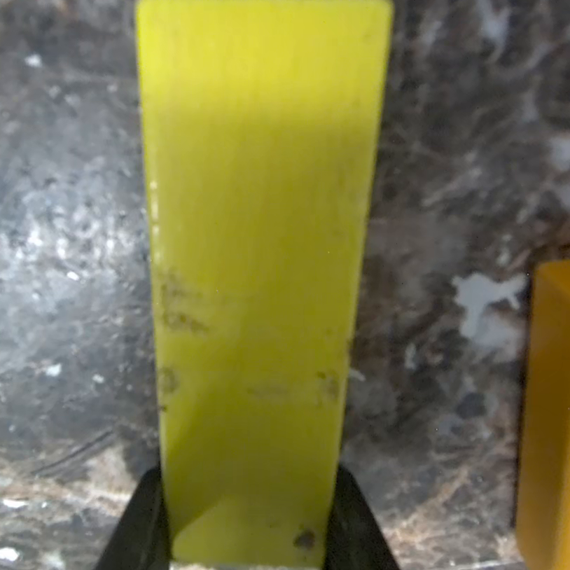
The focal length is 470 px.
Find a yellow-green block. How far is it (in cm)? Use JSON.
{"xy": [259, 226], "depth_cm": 6.1}
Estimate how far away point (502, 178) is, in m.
0.072
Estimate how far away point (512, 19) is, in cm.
6.4
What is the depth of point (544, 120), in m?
0.069
